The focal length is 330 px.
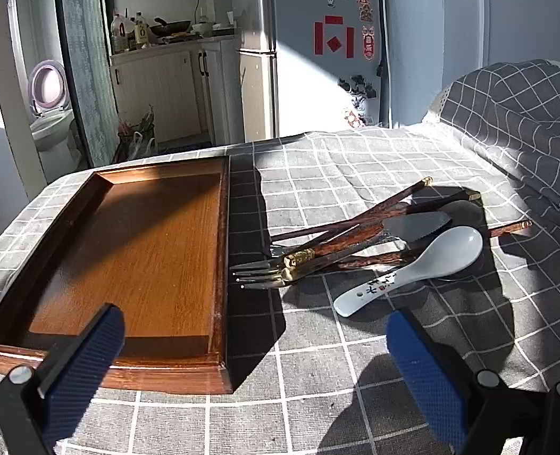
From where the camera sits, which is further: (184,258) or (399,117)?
(399,117)

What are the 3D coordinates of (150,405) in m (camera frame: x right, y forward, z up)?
(-0.070, 0.154, -0.101)

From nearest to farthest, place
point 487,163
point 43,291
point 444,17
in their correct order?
point 43,291
point 487,163
point 444,17

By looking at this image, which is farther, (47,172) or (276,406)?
(47,172)

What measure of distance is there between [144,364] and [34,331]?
0.365ft

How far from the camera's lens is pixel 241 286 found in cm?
23.5

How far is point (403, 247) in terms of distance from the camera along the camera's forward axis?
267mm

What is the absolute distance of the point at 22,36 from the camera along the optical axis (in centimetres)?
154.3

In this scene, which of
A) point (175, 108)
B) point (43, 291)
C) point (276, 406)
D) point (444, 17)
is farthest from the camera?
point (175, 108)

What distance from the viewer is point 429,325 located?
0.643ft

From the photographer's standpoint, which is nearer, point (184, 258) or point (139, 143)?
point (184, 258)

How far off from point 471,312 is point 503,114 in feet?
1.120

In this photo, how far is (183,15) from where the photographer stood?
6.751ft

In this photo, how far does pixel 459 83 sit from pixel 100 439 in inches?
26.90

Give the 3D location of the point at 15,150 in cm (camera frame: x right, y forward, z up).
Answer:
(-58.7, 53.8, 16.7)

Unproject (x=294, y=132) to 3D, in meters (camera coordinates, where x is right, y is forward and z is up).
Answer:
(0.047, 0.979, 0.292)

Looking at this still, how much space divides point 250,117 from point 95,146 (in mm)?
822

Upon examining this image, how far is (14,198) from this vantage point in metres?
0.573

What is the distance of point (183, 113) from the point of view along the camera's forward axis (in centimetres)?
204.8

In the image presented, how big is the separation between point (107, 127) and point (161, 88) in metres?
0.496

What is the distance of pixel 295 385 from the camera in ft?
0.550

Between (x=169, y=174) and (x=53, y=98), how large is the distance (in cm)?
223.6

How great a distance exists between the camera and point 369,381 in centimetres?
16.7
